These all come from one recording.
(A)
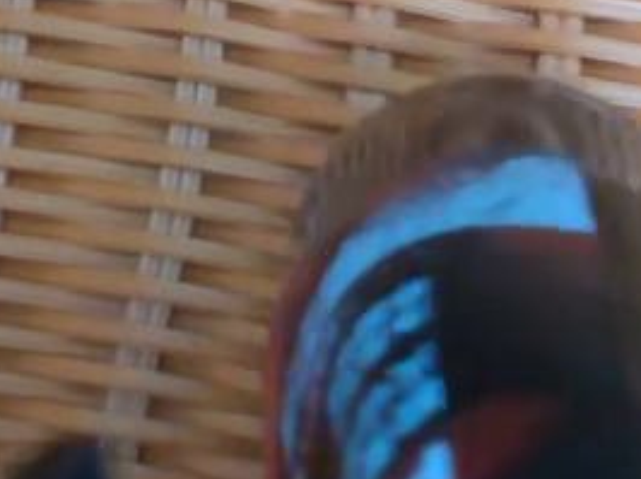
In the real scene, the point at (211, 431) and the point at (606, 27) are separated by 0.069 metres, point to point.
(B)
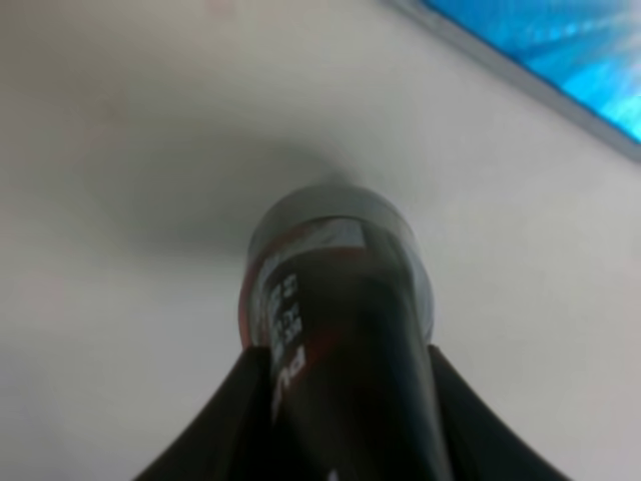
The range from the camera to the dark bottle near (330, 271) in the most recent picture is 0.116 metres.
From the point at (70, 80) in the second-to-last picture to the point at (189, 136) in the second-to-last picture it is 0.017 metres.
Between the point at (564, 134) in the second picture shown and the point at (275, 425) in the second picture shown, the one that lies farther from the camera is the point at (564, 134) in the second picture shown.
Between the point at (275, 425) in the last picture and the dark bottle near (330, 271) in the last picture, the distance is 0.033 metres.
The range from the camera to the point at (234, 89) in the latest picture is 0.191 metres.
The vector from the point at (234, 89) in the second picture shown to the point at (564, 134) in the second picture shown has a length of 0.103 metres.
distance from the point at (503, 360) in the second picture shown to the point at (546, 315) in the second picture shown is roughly 0.022 metres
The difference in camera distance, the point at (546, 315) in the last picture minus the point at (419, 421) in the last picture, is 0.122 metres.
